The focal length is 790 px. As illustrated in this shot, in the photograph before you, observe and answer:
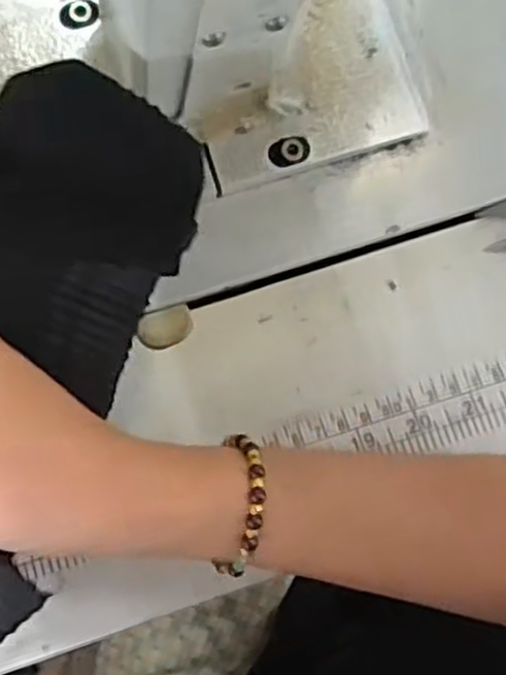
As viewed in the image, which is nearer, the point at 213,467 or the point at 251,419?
the point at 213,467

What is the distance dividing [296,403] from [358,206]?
9.1 centimetres

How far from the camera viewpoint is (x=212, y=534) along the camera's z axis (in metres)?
0.240

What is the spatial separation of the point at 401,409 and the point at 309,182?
4.19 inches

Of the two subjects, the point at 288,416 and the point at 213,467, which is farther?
the point at 288,416

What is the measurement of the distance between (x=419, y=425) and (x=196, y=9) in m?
0.193

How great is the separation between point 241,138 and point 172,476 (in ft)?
0.526

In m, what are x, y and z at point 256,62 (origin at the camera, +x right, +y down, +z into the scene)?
(0.001, -0.094, 0.270)

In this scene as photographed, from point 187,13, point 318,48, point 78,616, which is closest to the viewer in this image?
point 187,13

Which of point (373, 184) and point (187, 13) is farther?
point (373, 184)

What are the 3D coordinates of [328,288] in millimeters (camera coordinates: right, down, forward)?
(32, -22, 346)

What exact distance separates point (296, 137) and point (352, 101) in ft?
0.101

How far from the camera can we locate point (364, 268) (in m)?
0.349

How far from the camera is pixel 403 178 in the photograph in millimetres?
354

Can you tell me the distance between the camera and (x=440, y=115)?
360mm

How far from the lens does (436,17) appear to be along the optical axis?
1.183 feet

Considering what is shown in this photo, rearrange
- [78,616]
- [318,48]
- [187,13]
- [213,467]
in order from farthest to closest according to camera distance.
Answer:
[318,48] → [78,616] → [213,467] → [187,13]

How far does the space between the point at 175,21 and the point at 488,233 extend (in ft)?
0.622

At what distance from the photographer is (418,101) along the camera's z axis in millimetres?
352

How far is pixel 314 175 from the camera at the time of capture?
352mm

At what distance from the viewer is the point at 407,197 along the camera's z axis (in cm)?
35.3

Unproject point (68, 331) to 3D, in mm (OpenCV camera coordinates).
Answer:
(-58, -2, 247)

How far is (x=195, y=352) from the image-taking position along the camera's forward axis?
1.101ft
